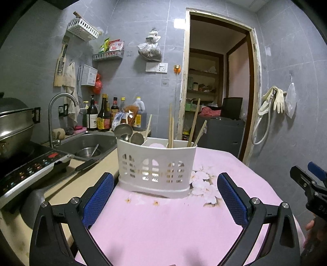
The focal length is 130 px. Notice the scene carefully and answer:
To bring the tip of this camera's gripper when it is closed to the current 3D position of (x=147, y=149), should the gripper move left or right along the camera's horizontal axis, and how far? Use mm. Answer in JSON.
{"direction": "left", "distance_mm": 34}

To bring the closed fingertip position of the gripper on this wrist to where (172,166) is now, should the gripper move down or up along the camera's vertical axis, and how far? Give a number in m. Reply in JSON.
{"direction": "down", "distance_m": 0.023}

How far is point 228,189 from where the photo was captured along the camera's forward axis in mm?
85

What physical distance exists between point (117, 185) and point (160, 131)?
2.391 ft

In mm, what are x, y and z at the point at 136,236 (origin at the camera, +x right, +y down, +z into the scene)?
(-47, 166, 159)

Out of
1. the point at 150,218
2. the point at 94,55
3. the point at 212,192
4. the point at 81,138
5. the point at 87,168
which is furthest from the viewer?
the point at 94,55

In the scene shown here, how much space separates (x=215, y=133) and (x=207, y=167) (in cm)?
100.1

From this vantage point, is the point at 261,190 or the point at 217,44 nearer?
the point at 261,190

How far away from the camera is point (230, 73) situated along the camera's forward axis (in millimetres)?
1684

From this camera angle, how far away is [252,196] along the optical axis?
261mm

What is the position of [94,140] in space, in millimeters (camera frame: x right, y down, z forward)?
(-475, 18, 755)

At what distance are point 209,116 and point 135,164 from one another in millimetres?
1605

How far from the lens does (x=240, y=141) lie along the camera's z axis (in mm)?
1365

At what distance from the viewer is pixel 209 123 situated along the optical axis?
132.7cm

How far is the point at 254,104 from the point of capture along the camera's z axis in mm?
925

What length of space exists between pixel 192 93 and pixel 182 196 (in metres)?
2.117

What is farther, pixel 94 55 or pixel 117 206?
pixel 94 55

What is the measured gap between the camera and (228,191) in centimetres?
8.5

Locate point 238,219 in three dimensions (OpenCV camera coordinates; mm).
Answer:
(51, 56, 61)

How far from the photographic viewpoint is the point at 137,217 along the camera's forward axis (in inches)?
8.12

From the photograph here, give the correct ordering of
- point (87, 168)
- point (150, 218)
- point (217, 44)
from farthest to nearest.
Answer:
point (217, 44)
point (87, 168)
point (150, 218)

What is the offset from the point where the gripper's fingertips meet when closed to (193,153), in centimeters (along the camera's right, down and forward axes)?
(6.2, -0.2, 13.2)

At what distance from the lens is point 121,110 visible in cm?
93.2

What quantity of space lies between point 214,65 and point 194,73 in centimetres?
47.2

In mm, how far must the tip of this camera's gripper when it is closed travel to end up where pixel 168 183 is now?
154

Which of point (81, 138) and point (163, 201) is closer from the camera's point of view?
point (163, 201)

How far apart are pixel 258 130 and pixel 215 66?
1.648 meters
